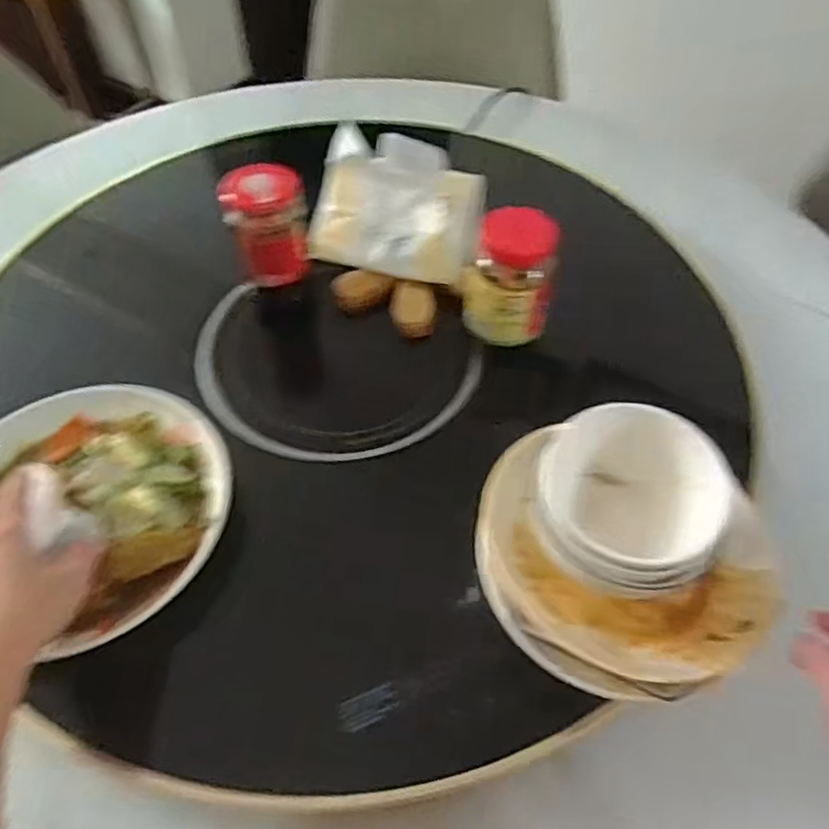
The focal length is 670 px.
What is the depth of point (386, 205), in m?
0.66
